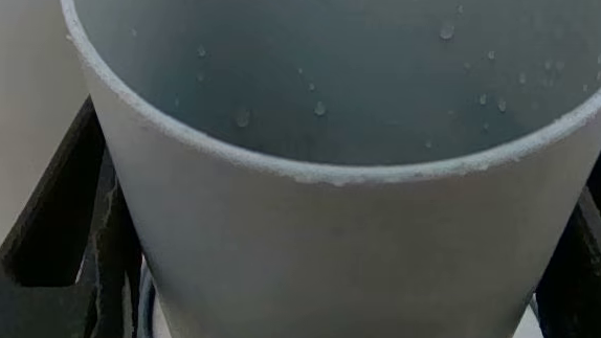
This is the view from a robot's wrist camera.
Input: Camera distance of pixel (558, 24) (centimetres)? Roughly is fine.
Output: 11 centimetres
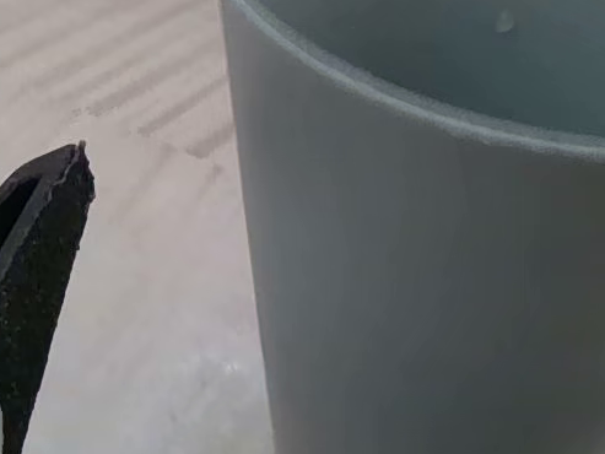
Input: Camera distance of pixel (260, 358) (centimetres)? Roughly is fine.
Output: 20 centimetres
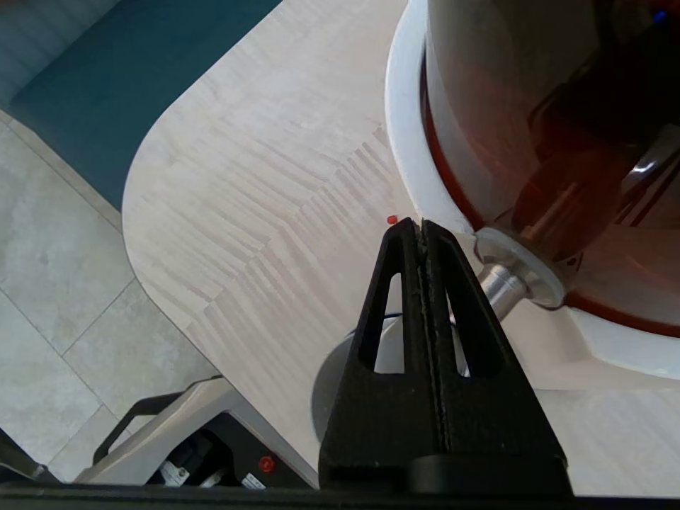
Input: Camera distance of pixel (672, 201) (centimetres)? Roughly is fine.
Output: 8 centimetres
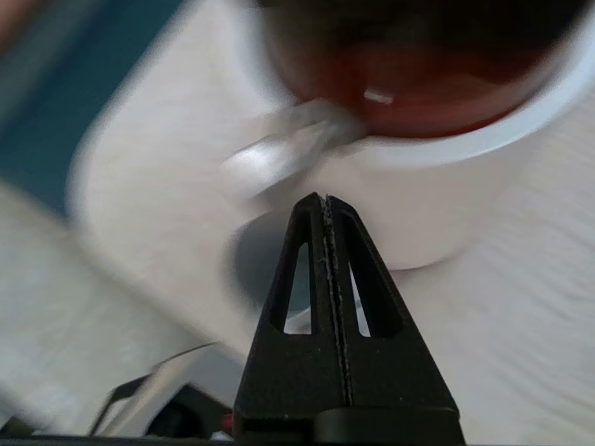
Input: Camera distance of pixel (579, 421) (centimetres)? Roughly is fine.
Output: 35 centimetres
